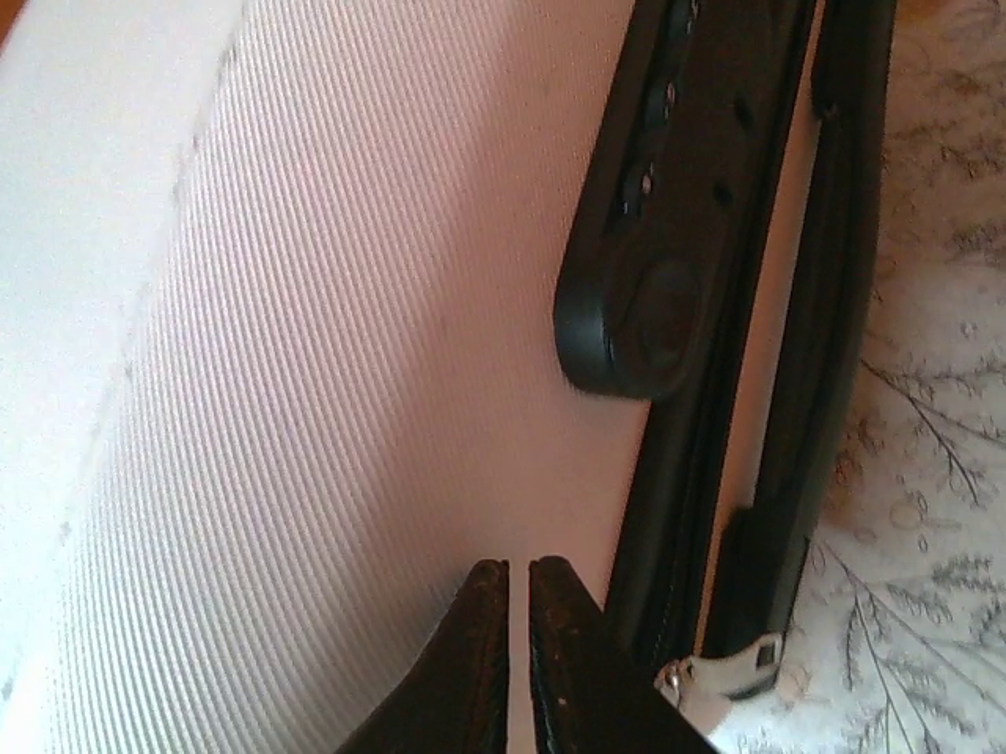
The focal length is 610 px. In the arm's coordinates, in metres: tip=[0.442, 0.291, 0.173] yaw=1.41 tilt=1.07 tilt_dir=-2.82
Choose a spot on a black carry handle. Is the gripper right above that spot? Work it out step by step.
Black carry handle: pixel (766, 542)
Spot straight below the gripper: (640, 601)
Error right in the picture ≈ 0.008 m
Error up in the picture ≈ 0.018 m
Picture right, in the arm's axes = (cos(yaw), sin(yaw)) = (cos(1.41), sin(1.41)) = (0.160, 0.987)
Picture up, in the arm's axes = (-sin(yaw), cos(yaw)) = (-0.987, 0.160)
Move = error right * picture right + error up * picture up = 0.008 * (0.160, 0.987) + 0.018 * (-0.987, 0.160) = (-0.016, 0.011) m
Target = tip + move = (0.442, 0.291) + (-0.016, 0.011) = (0.426, 0.302) m
Distance to move = sqrt((-0.016)^2 + 0.011^2) = 0.019 m
Lined up (within 0.02 m)? 0.019 < 0.02, so yes
